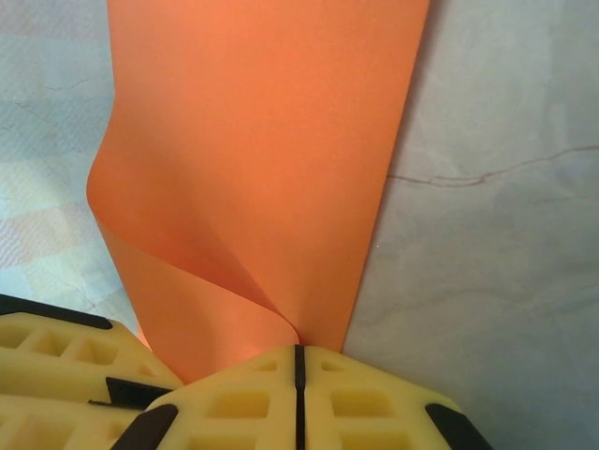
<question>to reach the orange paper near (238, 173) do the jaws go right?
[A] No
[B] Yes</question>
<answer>A</answer>
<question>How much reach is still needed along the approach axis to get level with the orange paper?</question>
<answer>0.016 metres.</answer>
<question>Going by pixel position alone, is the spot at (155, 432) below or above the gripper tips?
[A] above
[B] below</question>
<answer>B</answer>
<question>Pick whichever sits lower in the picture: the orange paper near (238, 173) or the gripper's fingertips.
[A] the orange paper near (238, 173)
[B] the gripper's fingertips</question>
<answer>B</answer>
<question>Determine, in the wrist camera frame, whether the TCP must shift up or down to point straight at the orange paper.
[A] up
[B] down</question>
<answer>A</answer>
